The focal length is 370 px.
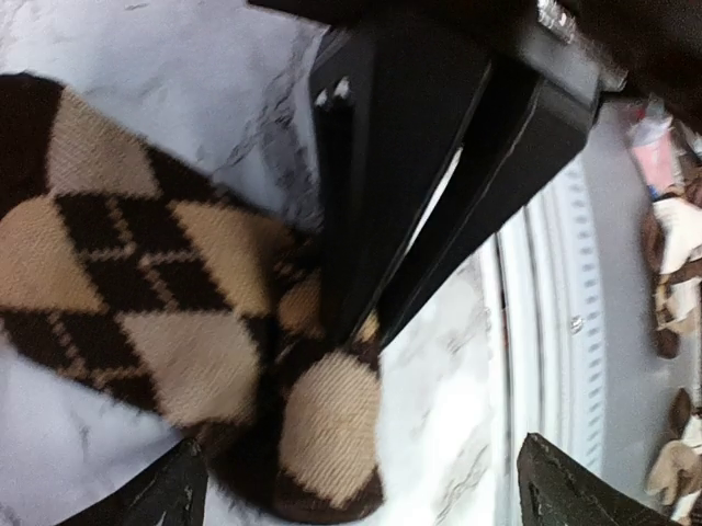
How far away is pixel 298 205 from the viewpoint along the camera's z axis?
0.123m

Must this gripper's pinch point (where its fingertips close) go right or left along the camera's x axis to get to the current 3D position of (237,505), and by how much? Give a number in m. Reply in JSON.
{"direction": "left", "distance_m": 0.041}

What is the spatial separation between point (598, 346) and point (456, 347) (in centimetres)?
13.8

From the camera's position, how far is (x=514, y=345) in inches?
6.76

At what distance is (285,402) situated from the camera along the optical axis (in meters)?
0.095

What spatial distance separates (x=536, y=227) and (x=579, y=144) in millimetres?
133

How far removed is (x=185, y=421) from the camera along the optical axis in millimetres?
93

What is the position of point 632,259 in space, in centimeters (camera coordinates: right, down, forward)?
(23.7, -1.0, 26.0)

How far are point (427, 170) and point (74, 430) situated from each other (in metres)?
0.118

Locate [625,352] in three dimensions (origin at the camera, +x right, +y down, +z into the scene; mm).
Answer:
(212, 65, 237)

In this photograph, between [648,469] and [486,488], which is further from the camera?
[648,469]

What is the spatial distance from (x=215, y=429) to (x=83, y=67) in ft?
0.419

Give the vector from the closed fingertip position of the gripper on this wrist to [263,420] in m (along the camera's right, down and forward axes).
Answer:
(-0.030, -0.007, 0.012)

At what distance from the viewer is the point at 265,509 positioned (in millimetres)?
104

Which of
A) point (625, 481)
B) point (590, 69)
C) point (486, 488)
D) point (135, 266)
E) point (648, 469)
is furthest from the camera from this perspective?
point (648, 469)

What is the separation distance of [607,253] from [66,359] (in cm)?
31.0

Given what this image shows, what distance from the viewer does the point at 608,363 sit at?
219 millimetres

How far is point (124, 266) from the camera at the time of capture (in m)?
0.091

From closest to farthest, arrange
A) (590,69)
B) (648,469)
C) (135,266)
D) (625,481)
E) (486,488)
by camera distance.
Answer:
(590,69) < (135,266) < (486,488) < (625,481) < (648,469)

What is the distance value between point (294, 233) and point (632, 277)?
288mm

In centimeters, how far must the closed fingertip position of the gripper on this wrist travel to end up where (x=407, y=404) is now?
4.6

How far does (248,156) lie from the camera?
117mm

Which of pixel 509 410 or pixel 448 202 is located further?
pixel 509 410

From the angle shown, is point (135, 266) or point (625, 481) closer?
point (135, 266)

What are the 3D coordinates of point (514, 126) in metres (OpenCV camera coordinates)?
(0.031, -0.029, 0.065)

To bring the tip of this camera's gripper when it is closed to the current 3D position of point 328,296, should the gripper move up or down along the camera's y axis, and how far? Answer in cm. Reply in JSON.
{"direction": "up", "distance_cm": 4.7}

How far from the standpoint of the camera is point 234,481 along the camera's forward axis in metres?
0.101
